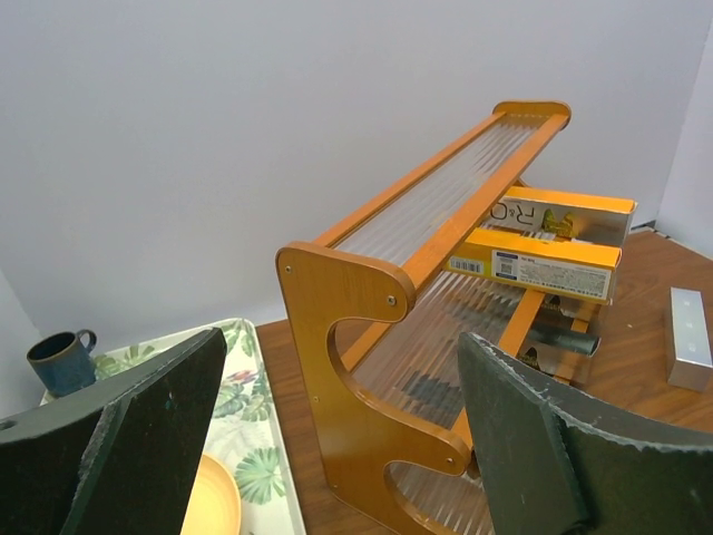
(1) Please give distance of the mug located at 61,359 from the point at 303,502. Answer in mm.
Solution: about 393 millimetres
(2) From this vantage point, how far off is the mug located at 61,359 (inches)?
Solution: about 23.2 inches
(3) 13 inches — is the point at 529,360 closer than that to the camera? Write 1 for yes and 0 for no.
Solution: 0
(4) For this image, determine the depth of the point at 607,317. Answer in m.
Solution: about 0.668 metres
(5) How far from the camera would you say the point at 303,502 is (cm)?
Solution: about 46.2 centimetres
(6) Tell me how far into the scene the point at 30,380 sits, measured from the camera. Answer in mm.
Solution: about 627 millimetres
